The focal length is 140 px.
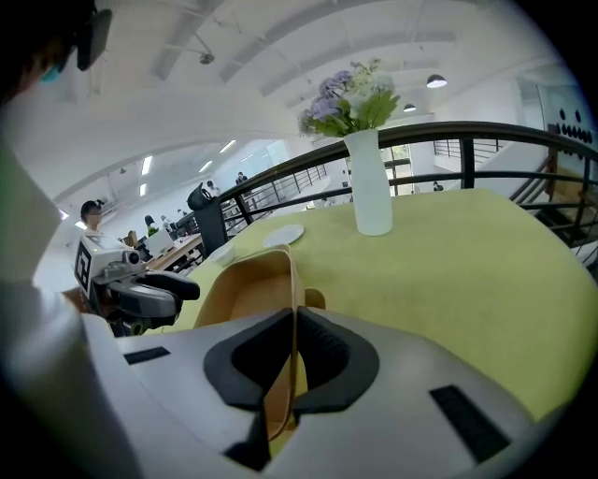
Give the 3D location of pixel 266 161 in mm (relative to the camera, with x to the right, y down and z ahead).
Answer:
(-1180, -2835, 4937)

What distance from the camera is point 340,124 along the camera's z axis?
0.22m

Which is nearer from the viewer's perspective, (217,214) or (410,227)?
(410,227)

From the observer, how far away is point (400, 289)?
181 mm

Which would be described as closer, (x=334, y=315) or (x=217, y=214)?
(x=334, y=315)

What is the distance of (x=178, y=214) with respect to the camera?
3.68 meters

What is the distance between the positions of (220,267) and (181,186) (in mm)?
5113

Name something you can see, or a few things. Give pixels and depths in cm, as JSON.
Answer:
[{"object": "white plate", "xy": [282, 235], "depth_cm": 49.4}]

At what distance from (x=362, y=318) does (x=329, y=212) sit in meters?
0.43

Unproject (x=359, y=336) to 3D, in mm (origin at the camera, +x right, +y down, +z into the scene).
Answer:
(33, 53, 62)

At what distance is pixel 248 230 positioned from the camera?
726 mm

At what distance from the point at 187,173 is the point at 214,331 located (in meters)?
5.62

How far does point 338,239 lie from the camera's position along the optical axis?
0.36 m

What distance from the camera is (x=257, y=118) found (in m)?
3.20

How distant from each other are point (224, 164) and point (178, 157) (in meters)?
1.70

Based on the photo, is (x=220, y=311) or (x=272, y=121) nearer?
(x=220, y=311)

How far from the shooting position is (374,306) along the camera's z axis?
0.584 ft

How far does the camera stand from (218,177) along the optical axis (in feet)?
15.46
